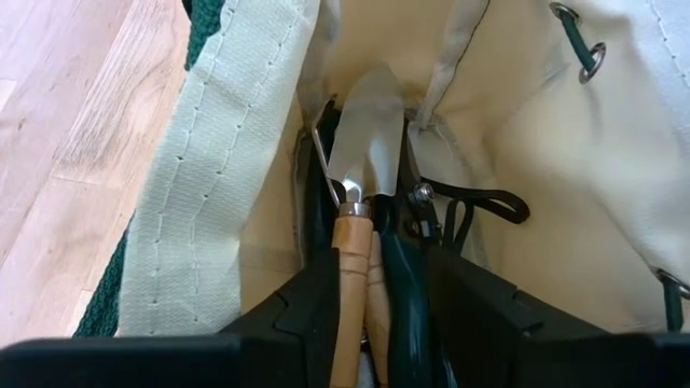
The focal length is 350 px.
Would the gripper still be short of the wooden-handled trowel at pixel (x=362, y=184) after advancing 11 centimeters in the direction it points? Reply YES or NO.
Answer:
NO
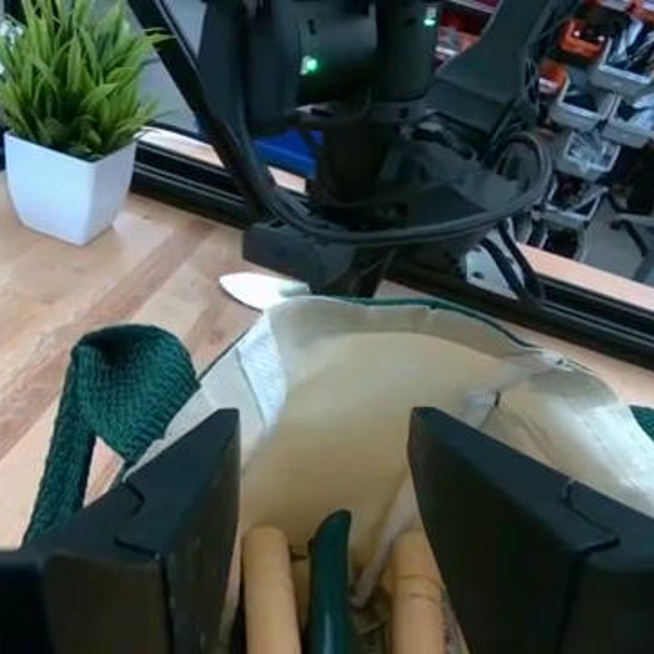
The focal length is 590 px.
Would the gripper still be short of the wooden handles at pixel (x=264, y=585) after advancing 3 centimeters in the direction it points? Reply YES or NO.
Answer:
YES
